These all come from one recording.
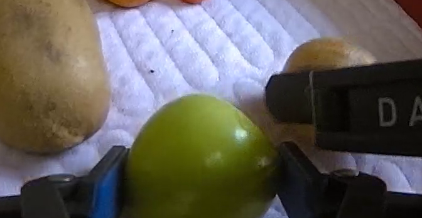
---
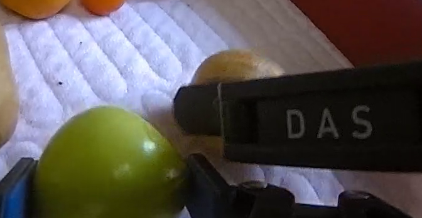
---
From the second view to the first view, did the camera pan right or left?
Left

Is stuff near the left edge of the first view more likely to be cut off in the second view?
Yes

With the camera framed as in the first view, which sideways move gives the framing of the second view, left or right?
Right

